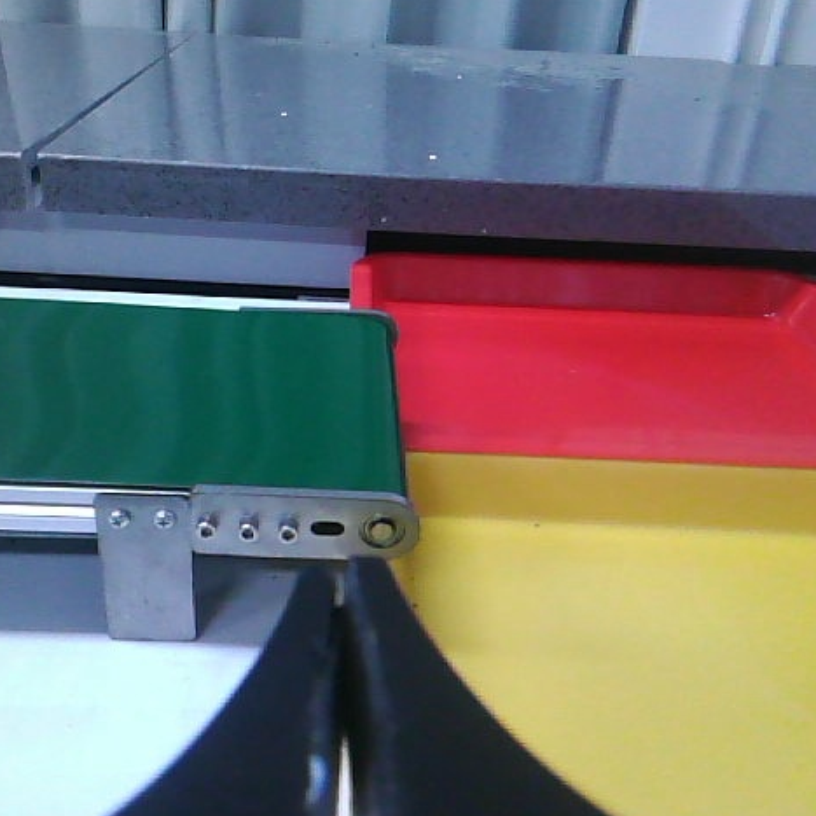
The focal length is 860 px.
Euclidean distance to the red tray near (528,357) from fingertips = 0.45 m
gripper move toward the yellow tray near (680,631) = 0.13 m to the right; 0.14 m down; 0.19 m forward
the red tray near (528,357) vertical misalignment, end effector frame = 0.10 m down
